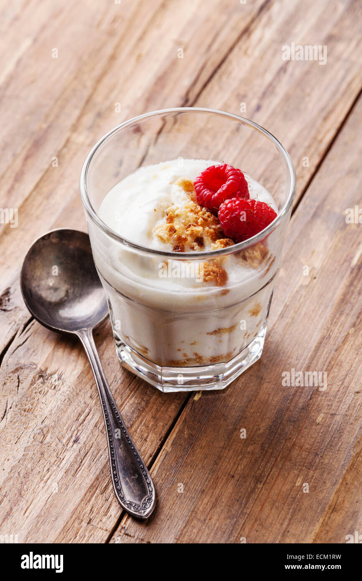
Please report the distance between the lens and the glass rim.
A) 315 mm
B) 1821 mm
C) 1014 mm
D) 565 mm
A) 315 mm
Tell me the distance between the glass rim located at (191, 253) and the silver spoon located at (78, 314).
A) 103 mm
B) 38 mm
C) 63 mm
A) 103 mm
What's the depth to the silver spoon located at (78, 314)?
A) 1279 mm
B) 2287 mm
C) 400 mm
D) 715 mm
C) 400 mm
What's the camera depth reading for the spoon handle?
A) 1429 mm
B) 901 mm
C) 358 mm
D) 568 mm
C) 358 mm
need distance the red raspberry located at (244, 217) to the spoon handle located at (120, 445)
A) 158 mm
B) 107 mm
B) 107 mm
